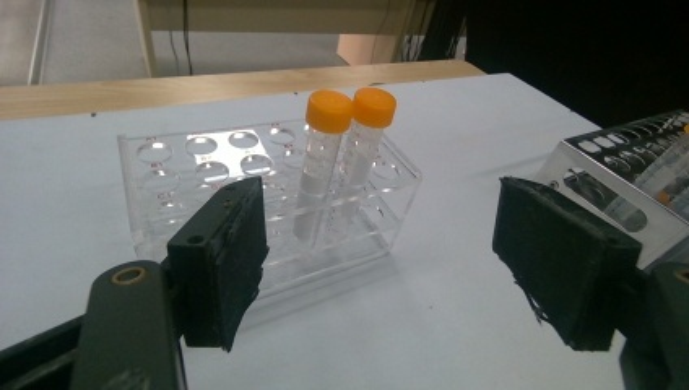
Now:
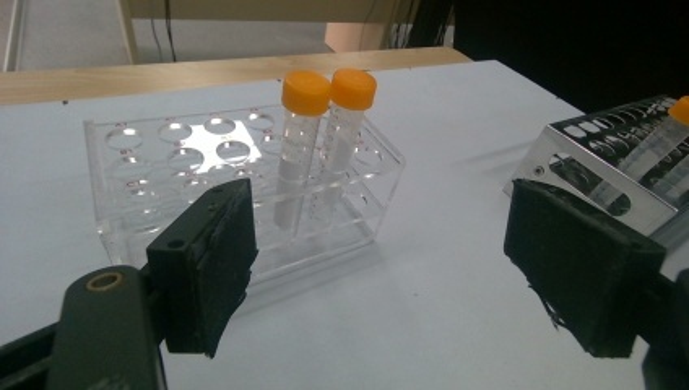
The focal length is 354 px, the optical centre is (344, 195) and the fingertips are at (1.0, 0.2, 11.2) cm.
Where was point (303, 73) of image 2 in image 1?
[326, 93]
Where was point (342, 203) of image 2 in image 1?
[358, 216]
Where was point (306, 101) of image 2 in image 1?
[329, 119]
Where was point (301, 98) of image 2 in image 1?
[325, 116]
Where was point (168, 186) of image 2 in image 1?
[194, 197]
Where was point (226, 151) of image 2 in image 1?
[249, 165]
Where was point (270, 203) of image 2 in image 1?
[290, 216]
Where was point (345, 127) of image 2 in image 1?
[363, 142]
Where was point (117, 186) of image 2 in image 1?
[148, 197]
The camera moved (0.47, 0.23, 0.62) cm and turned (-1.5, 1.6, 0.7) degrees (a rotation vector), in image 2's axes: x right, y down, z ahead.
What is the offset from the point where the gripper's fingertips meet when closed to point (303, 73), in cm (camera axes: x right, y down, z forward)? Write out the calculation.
Match in image 1: (326, 93)
Lens distortion: small
With the camera's turn undone = (326, 93) rotated by (1.5, -1.6, -0.7) degrees = (315, 83)
Disparity in x = 315 − 303 = 12 px
Pixels from centre = 315 − 344 = -29 px
Depth = (focal length × move right − pixels from centre × move ahead) / disparity = (354 × 0.47 − (-29) × 0.62) / 12 = (166.38 − (-17.98)) / 12 = 184.36 / 12 = 15.4 cm
Right of the camera = (x − centre x) × depth / focal length = (303 − 344) × 15.4 / 354 = -1.8 cm
Down from the camera = (y − centre y) × depth / focal length = (73 − 195) × 15.4 / 354 = -5.3 cm
From the fingertips = (right, down, depth) − fingertips = (-1.8, -5.3, 15.4) − (1.0, 0.2, 11.2) = (-2.8, -5.5, 4.2) cm
Would closing now pinch that exact spot? no
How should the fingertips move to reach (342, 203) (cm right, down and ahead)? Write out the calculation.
Match in image 1: (358, 216)
Lens distortion: small
With the camera's turn undone = (358, 216) rotated by (1.5, -1.6, -0.7) degrees = (348, 207)
Disparity in x = 348 − 342 = 6 px, too small to triangulate
Depth ≈ 24.0 cm
Right of the camera = (x − centre x) × depth / focal length = (342 − 344) × 24.0 / 354 = -0.1 cm
Down from the camera = (y − centre y) × depth / focal length = (203 − 195) × 24.0 / 354 = 0.5 cm
From the fingertips = (right, down, depth) − fingertips = (-0.1, 0.5, 24.0) − (1.0, 0.2, 11.2) = (-1.1, 0.3, 12.8) cm
Would closing now pinch that exact spot? no
